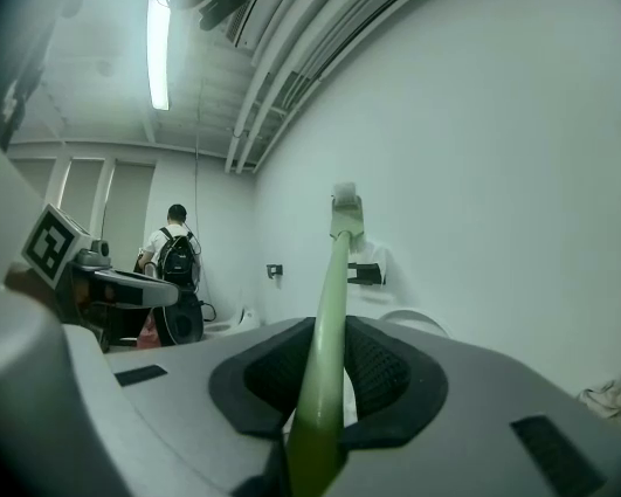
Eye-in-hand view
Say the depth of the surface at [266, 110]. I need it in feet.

That's 4.3 ft.

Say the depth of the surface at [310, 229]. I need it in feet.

That's 4.0 ft.

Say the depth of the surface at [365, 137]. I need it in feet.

That's 2.5 ft.

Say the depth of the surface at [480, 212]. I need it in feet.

That's 1.3 ft.

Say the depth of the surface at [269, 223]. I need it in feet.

That's 6.4 ft.

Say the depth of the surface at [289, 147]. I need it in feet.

That's 5.1 ft.

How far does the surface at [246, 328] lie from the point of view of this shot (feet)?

Somewhere near 5.7 ft.

